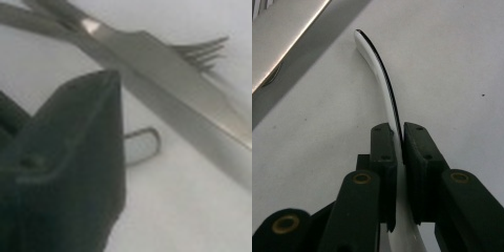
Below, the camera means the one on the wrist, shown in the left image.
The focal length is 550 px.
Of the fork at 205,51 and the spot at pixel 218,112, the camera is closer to the spot at pixel 218,112.
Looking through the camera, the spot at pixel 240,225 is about 23 cm away.
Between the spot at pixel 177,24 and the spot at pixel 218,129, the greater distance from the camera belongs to the spot at pixel 177,24.
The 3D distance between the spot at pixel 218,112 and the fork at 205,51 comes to 6 cm.
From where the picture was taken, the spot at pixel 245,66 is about 27 cm away.
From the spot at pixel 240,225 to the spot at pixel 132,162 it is 6 cm.
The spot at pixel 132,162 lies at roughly 26 cm from the camera.
